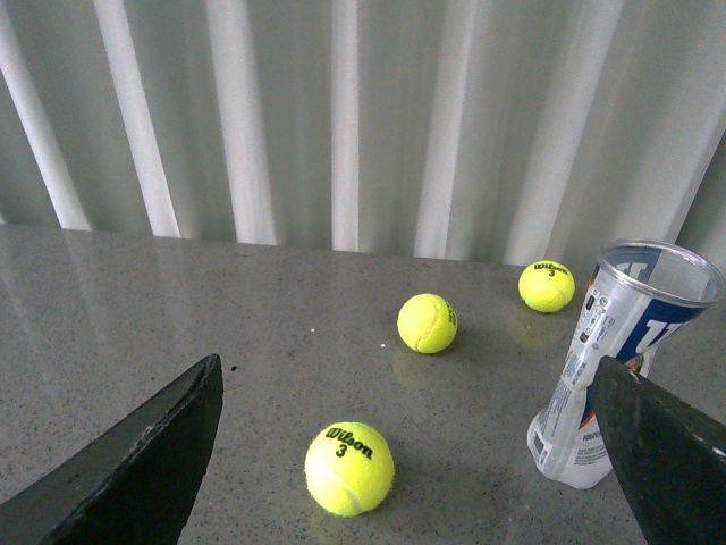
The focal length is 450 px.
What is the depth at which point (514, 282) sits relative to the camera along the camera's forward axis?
0.675m

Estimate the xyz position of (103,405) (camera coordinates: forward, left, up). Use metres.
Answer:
(0.431, 0.248, -0.121)

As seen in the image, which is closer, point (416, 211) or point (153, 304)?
point (153, 304)

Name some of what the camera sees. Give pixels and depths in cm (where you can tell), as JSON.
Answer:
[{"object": "can", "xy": [613, 353]}, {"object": "ball", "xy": [349, 468], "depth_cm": 32.5}]

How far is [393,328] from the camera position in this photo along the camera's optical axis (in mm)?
560

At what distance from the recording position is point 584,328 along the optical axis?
1.018 feet

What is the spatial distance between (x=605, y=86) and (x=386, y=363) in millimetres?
439

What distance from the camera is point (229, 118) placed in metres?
0.626

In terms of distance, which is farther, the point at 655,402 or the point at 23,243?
the point at 23,243

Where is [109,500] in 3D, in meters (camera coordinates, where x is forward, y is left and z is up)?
(0.062, 0.035, -0.031)

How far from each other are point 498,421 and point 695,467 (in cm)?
39.1

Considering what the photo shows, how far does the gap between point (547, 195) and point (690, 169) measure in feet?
0.605

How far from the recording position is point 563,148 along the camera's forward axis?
0.604 metres

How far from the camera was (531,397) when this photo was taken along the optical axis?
1.542 ft

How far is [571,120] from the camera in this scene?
0.584 metres

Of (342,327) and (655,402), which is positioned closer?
(655,402)

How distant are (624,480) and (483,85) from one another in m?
0.570

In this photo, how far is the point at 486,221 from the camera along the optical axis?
700 mm
